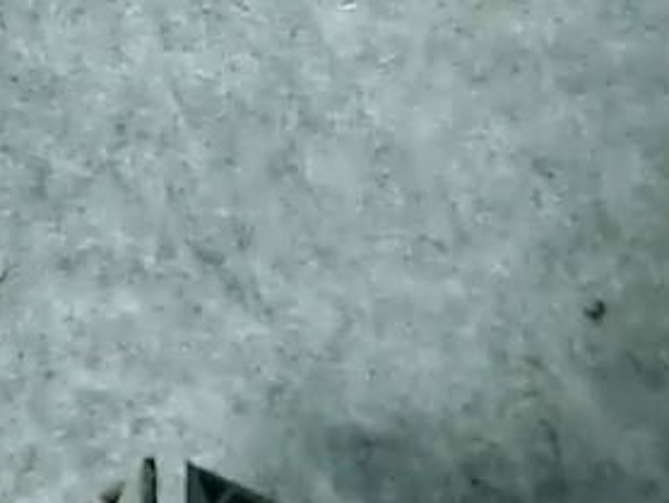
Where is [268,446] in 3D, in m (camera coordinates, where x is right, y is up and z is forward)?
(-0.009, -0.028, 0.153)

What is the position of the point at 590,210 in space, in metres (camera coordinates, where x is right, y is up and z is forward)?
(0.037, 0.006, 0.161)

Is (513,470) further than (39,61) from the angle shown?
No

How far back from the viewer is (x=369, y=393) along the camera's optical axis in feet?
0.506

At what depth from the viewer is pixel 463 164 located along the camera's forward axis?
16.4cm

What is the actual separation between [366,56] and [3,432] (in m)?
0.079

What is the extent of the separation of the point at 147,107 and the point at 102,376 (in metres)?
0.043

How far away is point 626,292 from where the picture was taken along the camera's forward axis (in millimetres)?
157

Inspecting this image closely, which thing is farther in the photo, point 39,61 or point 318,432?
point 39,61

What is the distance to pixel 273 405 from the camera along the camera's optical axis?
15.5 cm

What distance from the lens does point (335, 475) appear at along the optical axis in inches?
5.94

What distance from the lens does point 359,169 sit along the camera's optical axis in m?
0.165

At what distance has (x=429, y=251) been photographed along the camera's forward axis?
0.527ft

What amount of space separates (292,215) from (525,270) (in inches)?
1.39

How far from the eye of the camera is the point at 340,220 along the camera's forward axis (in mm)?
163

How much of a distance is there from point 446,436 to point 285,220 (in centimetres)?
4.0

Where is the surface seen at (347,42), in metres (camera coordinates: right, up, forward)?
(0.002, 0.033, 0.172)

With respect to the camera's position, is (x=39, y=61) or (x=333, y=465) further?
(x=39, y=61)

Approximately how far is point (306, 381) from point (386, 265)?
0.82 inches

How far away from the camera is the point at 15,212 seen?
16.6cm

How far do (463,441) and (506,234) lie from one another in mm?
31
